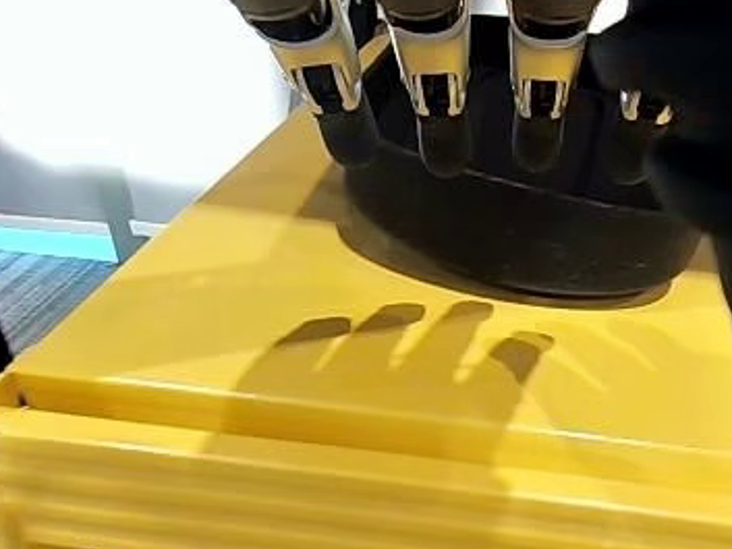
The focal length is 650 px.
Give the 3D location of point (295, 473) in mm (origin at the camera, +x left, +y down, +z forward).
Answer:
(17, 50, 167)

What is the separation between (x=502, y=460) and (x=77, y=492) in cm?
11.5

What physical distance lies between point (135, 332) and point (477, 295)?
0.354 ft

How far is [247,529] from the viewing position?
0.178 metres

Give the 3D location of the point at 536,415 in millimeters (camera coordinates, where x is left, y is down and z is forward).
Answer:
(-46, 39, 170)

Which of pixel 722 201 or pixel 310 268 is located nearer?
pixel 722 201

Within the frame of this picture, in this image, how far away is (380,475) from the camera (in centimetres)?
16.3

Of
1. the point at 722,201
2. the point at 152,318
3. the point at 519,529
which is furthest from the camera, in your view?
the point at 152,318

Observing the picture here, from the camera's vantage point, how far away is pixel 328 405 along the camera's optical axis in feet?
0.584

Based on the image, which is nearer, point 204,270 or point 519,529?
point 519,529

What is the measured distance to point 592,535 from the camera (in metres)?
0.154

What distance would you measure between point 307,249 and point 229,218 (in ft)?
0.132

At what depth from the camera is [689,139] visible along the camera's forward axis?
57 mm

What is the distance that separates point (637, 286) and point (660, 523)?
0.094 meters

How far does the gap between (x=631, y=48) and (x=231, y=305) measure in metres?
0.178

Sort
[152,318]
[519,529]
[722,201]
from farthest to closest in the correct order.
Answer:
[152,318]
[519,529]
[722,201]

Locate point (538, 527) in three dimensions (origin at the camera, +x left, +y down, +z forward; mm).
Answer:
(-43, 64, 157)

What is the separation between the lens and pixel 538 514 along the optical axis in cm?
15.5

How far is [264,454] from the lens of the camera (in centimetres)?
17.1

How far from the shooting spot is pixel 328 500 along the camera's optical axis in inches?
6.60

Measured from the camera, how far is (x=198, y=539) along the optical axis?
18.5cm

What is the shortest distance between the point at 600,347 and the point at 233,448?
0.370ft
